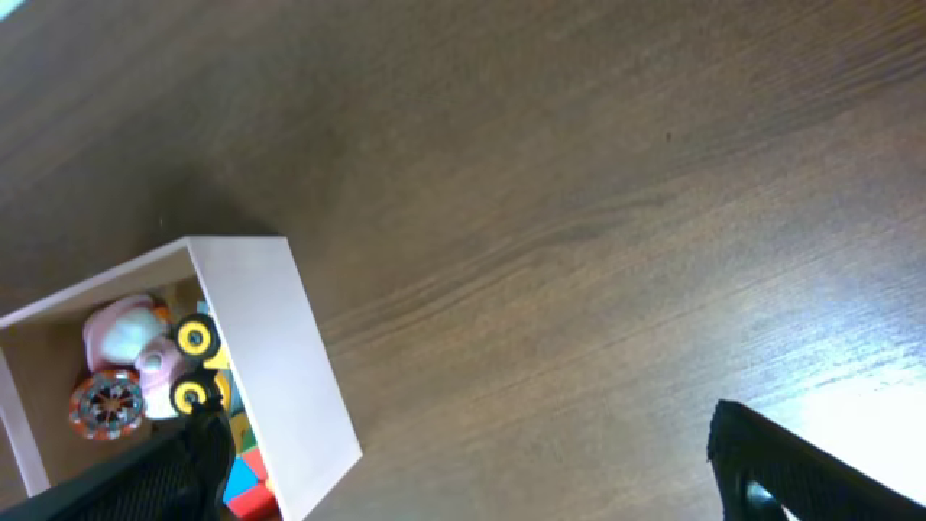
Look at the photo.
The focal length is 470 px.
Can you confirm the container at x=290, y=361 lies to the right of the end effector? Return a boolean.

false

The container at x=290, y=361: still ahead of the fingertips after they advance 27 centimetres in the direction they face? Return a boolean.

false

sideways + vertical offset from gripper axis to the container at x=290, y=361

11.6 centimetres to the left, 12.5 centimetres down

